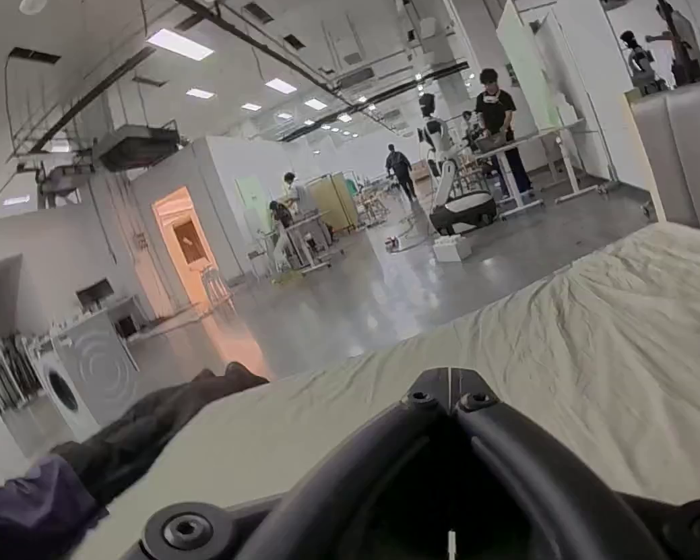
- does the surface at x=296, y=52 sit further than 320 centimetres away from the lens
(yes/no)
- Yes
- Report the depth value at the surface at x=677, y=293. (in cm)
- Around 53 centimetres
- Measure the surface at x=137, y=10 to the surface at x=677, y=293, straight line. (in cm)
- Around 632 centimetres
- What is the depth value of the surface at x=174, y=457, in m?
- Around 0.90 metres
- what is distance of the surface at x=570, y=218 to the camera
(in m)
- Around 2.77 metres
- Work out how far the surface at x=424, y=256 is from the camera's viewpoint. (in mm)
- Around 3831 millimetres
